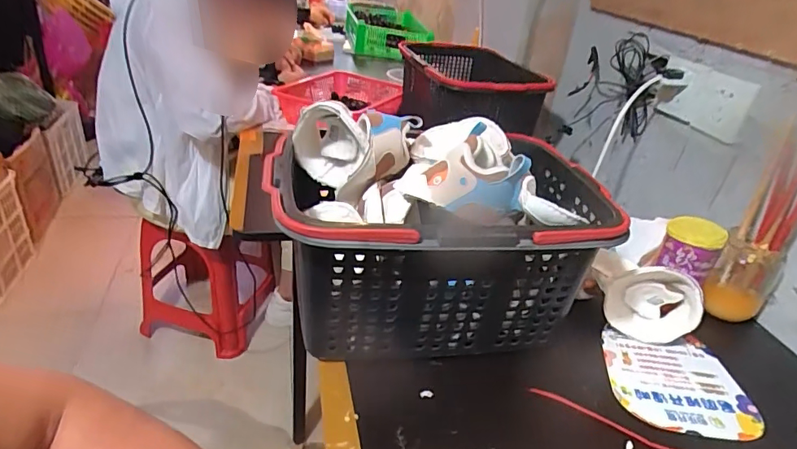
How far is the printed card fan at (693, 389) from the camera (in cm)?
55.4
